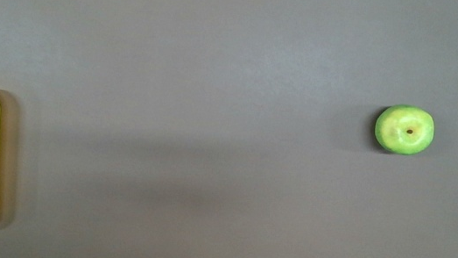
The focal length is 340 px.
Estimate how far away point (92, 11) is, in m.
0.580
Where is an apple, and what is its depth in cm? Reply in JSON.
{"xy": [405, 128], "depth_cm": 51.0}
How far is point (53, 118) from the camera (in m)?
0.610
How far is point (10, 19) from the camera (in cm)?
59.1
